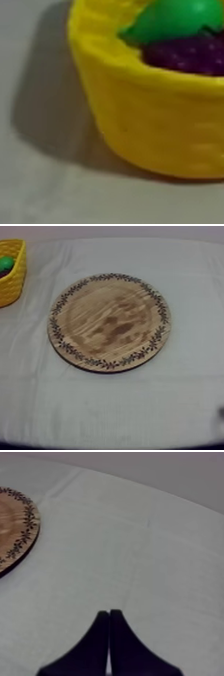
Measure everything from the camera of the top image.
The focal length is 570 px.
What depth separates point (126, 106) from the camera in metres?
0.37

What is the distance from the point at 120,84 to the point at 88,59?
0.03 meters

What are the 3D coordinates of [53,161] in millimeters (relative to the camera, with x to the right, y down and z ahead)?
(-45, 38, 433)

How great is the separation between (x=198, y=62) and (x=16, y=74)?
17.0 centimetres

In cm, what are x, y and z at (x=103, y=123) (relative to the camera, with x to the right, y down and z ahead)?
(-0.6, 0.8, 40.6)

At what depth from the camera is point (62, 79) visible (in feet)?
1.65

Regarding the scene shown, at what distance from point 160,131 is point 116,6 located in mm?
188

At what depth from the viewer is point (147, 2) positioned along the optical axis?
0.54 meters

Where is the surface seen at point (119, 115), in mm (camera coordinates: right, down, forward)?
(5, 2, 380)

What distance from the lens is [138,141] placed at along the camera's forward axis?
39.2 centimetres

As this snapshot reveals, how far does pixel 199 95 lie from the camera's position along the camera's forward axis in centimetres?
34.4

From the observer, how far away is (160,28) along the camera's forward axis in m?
0.49

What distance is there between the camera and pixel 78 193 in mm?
410

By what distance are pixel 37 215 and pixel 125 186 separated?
0.07 metres

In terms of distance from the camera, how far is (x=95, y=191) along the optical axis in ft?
1.35

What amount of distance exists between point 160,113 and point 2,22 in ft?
0.88

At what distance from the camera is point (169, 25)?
490 mm
